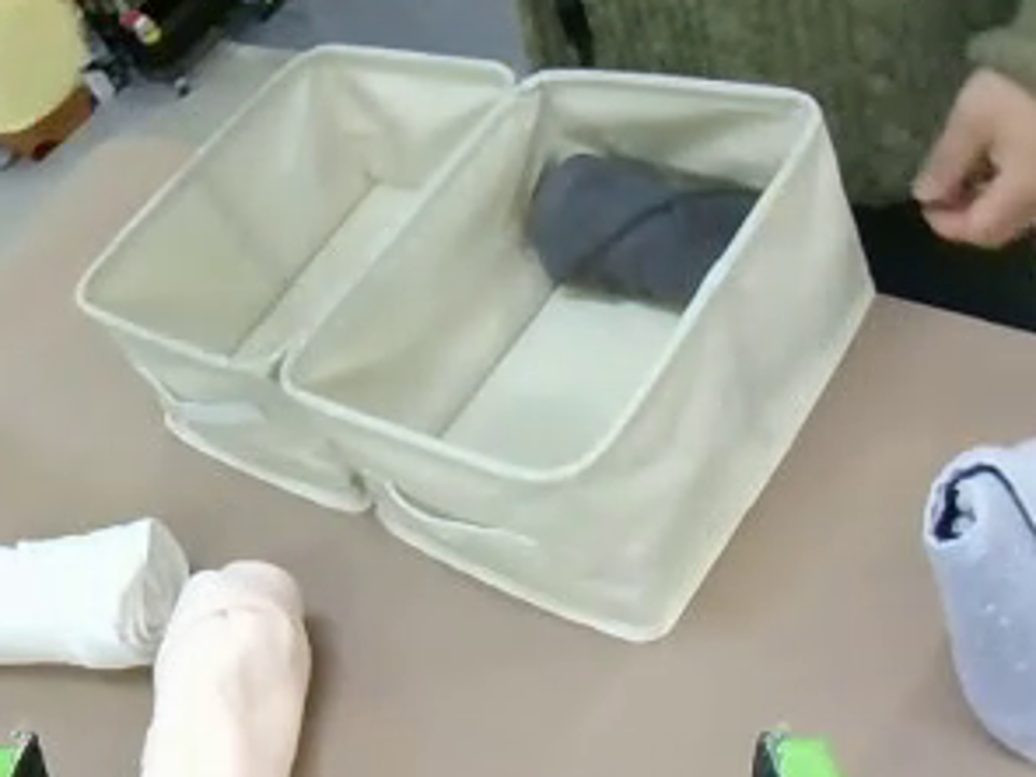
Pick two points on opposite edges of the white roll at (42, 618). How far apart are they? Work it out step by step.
Physical size ≈ 7.9 cm
Edges: (42, 540), (42, 663)
Apparent size = 663 − 540 = 123 px
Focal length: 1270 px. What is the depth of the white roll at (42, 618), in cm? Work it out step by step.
Depth = focal length × physical size ÷ apparent size = 1270 × 7.9 ÷ 123 = 81.6 cm
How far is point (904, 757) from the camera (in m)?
0.556
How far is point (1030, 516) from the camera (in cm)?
43.5
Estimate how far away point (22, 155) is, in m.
3.445
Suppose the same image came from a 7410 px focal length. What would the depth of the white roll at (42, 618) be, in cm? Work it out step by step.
Depth = focal length × physical size ÷ apparent size = 7410 × 7.9 ÷ 123 = 475.9 cm
